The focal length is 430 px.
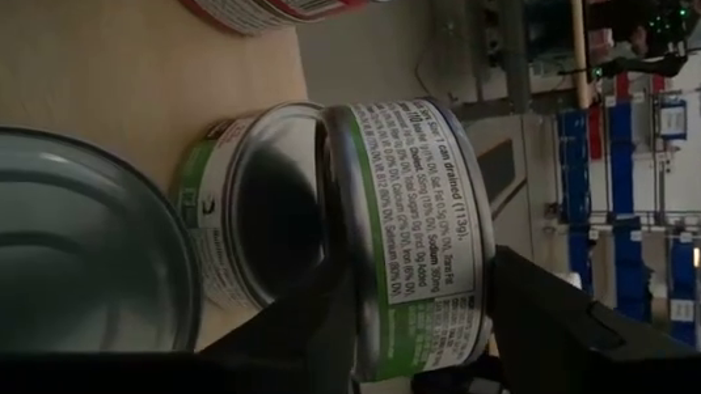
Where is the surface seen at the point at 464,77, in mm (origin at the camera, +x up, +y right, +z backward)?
(781, 749, -2768)

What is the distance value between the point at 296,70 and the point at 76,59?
0.099 meters

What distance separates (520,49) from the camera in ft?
7.516

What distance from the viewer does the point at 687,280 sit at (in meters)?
4.008

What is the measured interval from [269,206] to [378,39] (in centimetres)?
191.2

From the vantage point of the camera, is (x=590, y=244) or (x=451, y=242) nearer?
(x=451, y=242)

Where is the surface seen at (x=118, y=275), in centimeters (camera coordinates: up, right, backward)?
(-1.9, -5.5, -10.4)

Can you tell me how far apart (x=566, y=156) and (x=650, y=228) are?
3.579ft

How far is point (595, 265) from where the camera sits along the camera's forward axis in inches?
171.05

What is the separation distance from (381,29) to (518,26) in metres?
0.867

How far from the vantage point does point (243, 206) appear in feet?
0.445

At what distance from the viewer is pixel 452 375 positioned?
7.300ft

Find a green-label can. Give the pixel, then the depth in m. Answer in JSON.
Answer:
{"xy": [412, 232], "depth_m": 0.097}

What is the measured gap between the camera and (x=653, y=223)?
4191 millimetres

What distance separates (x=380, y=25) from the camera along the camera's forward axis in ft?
6.319

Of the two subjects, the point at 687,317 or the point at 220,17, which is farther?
the point at 687,317

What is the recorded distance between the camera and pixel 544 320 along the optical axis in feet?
0.232
